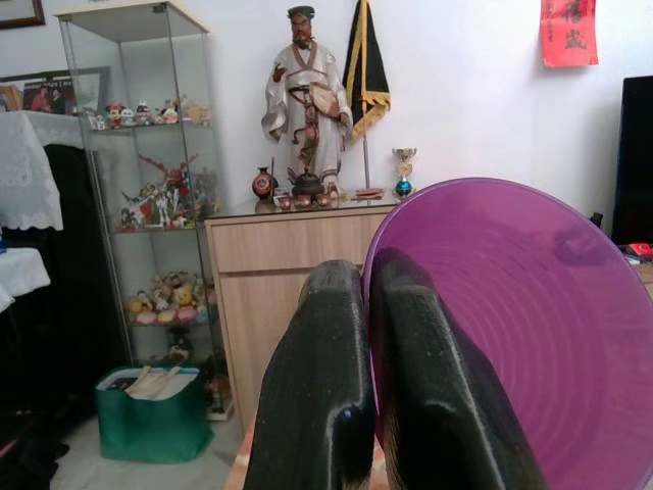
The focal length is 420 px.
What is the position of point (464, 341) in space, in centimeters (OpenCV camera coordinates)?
(2.1, 1.5, 6.5)

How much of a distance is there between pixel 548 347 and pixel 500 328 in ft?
0.05

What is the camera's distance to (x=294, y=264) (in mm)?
1146

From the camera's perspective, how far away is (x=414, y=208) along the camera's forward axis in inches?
4.63

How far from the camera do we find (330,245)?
3.673 ft

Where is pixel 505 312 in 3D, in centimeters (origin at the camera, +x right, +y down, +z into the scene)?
(5.8, 2.2, 13.7)

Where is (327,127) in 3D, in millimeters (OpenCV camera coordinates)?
(-10, -406, 1398)

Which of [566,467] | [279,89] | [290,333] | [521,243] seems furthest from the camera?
[279,89]

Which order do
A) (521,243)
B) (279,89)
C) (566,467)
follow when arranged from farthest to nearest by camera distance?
1. (279,89)
2. (521,243)
3. (566,467)

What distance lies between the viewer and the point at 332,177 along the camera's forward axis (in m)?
1.37

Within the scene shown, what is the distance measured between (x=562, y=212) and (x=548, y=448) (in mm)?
66

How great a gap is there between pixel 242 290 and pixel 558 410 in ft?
3.66

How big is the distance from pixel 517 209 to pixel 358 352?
86mm

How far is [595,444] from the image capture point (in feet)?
0.34

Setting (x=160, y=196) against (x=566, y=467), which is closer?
(x=566, y=467)

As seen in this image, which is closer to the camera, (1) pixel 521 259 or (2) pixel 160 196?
(1) pixel 521 259

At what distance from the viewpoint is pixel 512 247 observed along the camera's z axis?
0.433 ft

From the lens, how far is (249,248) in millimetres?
1148

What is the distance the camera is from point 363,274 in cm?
9.3

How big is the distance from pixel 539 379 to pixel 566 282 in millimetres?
31

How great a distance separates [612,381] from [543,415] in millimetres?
21

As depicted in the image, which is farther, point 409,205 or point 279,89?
point 279,89

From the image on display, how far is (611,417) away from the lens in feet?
0.35
